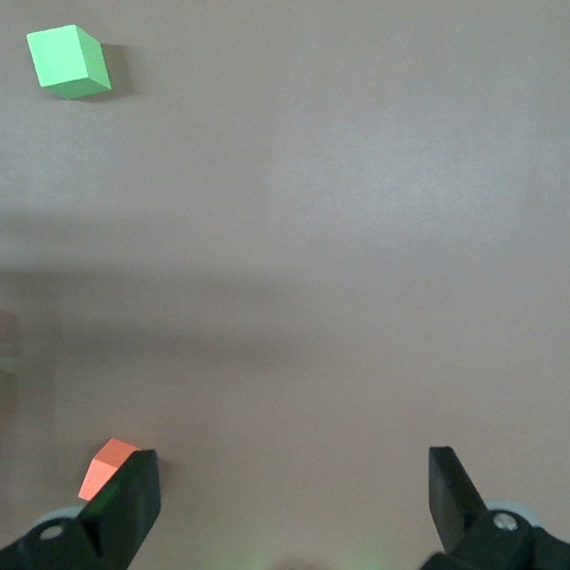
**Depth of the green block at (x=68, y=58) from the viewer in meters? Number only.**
0.549

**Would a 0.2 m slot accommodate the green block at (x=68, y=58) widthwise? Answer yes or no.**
Yes

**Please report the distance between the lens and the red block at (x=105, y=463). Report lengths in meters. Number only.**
0.630

